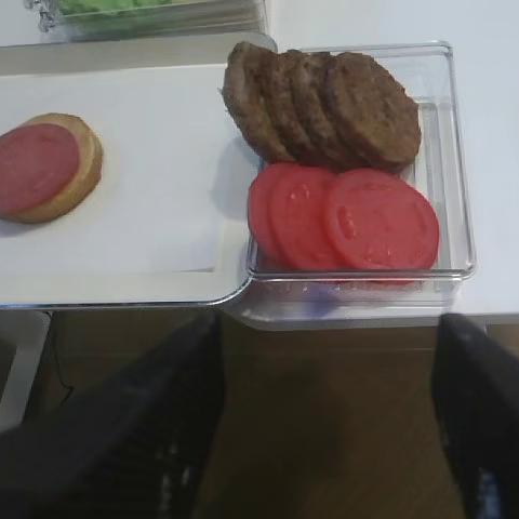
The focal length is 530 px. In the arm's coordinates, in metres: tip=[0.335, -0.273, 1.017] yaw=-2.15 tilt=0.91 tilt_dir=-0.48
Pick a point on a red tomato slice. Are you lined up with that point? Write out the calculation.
Red tomato slice: at (382, 224)
Where the gripper would land if it went straight down: (372, 465)
Offset right in the picture ≈ 0.013 m
Offset up in the picture ≈ 0.139 m
Picture right, in the arm's axes = (cos(yaw), sin(yaw)) = (cos(-2.15), sin(-2.15)) = (-0.547, -0.837)
Picture up, in the arm's axes = (-sin(yaw), cos(yaw)) = (0.837, -0.547)
Move = offset right × picture right + offset up × picture up = 0.013 × (-0.547, -0.837) + 0.139 × (0.837, -0.547) = (0.109, -0.087) m
Target = tip + move = (0.335, -0.273) + (0.109, -0.087) = (0.444, -0.360) m
Length of the move = √(0.109² + (-0.087)²) = 0.139 m
Lined up (within 0.02 m)? 0.139 ≥ 0.02, so no
